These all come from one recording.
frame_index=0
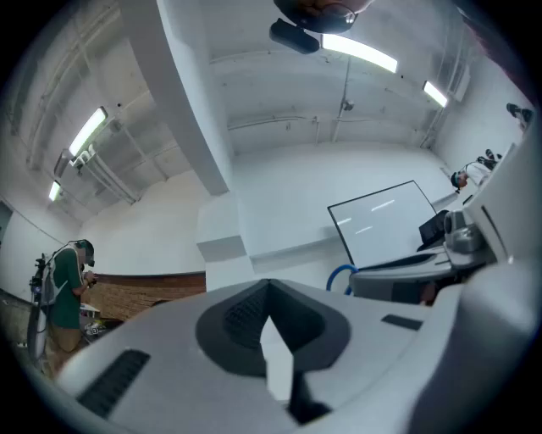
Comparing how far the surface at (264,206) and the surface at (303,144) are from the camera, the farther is the surface at (303,144).
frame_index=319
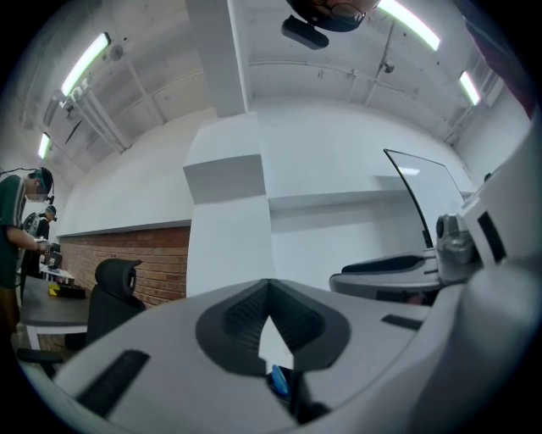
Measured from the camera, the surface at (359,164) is 77 cm away.
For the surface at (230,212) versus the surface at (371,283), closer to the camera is the surface at (371,283).
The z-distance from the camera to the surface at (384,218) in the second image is 75 cm.
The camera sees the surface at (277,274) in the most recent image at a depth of 65 cm.
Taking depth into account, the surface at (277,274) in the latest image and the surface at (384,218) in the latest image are 85 cm apart.
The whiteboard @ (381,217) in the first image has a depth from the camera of 98 cm.
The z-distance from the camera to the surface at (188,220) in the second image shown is 67 cm.
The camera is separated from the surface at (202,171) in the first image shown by 99 cm.
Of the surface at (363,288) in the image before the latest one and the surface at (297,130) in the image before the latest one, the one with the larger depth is the surface at (297,130) in the image before the latest one.
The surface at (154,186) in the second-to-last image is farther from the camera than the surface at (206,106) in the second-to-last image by 95 cm.
